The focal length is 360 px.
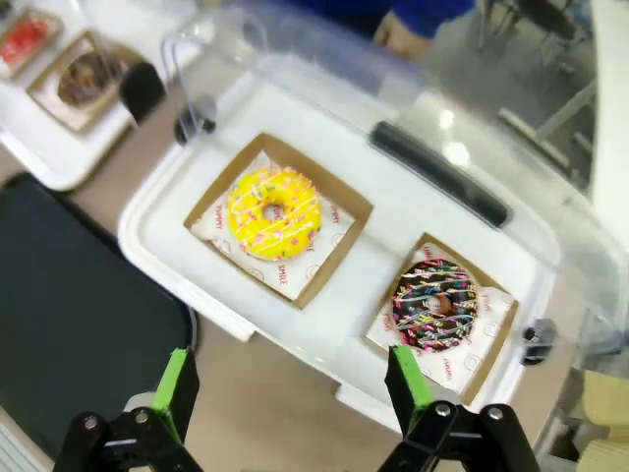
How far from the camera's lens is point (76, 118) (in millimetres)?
350

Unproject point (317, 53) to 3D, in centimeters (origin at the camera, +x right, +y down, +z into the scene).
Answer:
(0.2, -12.6, 21.3)

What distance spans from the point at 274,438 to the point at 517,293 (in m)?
0.321

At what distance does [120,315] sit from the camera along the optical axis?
0.327 m

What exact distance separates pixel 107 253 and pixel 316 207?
230mm

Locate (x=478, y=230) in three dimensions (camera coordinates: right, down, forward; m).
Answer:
(0.194, -0.015, 0.392)

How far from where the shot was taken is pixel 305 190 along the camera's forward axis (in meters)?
0.339

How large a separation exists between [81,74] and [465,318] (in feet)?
1.773

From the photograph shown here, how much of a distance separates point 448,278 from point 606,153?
50.3cm

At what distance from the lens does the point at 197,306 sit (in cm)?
31.6

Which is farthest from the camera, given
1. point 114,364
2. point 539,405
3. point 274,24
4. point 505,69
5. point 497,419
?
point 505,69

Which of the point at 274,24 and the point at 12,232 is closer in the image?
the point at 274,24

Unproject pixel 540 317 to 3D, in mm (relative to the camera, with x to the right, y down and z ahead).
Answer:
(262, 86, 350)

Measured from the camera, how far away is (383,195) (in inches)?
15.33

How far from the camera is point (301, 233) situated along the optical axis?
0.331m

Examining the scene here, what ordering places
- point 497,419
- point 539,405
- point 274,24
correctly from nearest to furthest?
point 497,419 < point 274,24 < point 539,405

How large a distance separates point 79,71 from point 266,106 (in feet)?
0.866

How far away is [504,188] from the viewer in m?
0.190

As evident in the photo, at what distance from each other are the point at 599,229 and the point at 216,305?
337 millimetres

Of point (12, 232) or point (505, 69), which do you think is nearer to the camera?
point (12, 232)

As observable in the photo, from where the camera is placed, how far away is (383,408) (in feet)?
1.037

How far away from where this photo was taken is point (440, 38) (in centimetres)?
173.3

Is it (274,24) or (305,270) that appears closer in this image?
(274,24)
